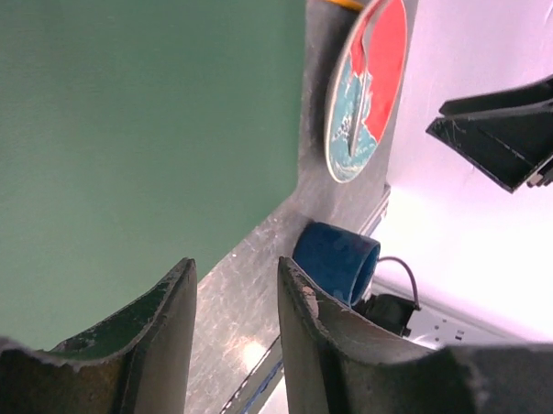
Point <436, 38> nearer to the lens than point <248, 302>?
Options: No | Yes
No

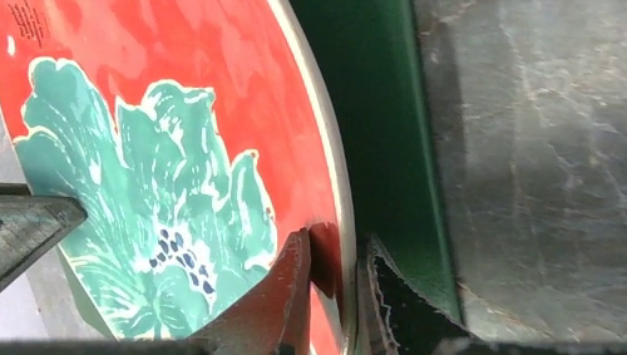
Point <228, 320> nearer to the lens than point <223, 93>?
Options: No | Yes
Yes

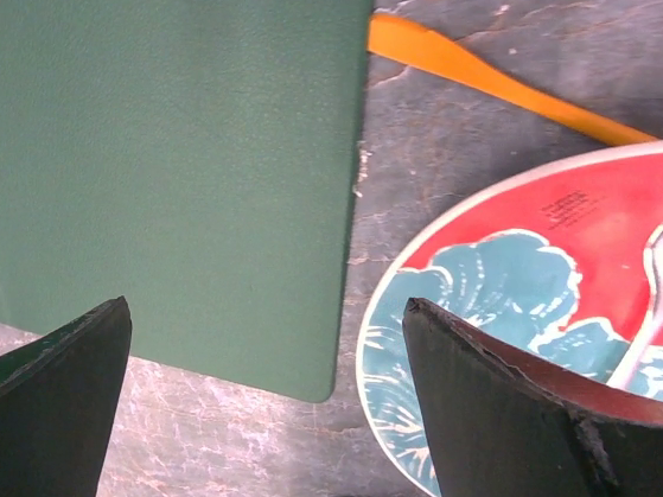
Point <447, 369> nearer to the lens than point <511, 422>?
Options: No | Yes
No

